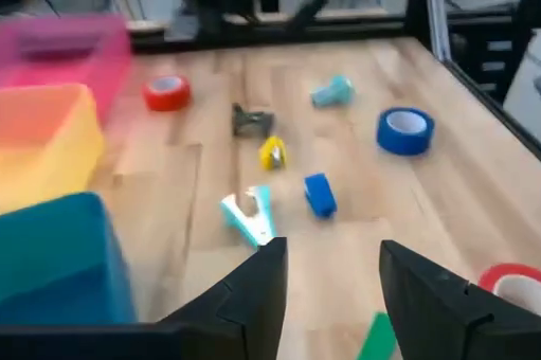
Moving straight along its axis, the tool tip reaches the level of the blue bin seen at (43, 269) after 11.8 cm.
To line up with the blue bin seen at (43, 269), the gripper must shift left.
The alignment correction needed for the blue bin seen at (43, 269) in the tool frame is 20.0 cm left and 8.2 cm down.
